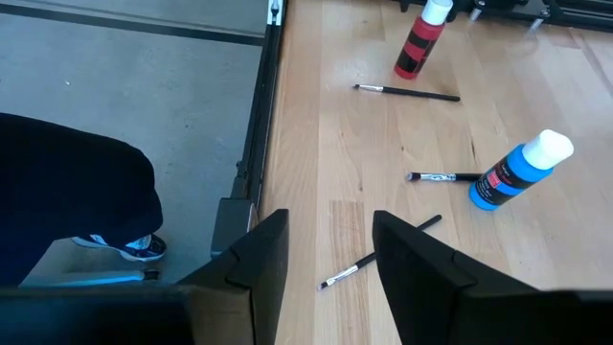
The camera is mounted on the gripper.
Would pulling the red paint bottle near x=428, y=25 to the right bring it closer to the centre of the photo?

no

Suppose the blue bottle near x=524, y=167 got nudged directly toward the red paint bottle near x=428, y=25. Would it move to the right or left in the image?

left

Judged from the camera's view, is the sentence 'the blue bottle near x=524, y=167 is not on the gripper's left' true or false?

true

